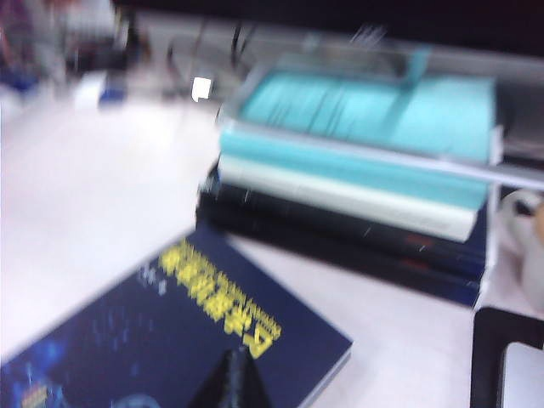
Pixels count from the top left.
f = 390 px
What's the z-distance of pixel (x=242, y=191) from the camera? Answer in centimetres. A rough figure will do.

40

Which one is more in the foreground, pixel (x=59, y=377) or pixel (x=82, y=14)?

pixel (x=59, y=377)

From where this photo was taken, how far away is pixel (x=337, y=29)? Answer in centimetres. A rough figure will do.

33

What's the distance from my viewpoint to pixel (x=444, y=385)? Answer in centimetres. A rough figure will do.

31

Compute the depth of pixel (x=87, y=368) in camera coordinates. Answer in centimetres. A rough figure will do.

31

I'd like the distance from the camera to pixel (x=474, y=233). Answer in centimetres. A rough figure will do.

35

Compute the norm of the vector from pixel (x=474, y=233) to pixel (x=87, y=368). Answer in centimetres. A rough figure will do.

35

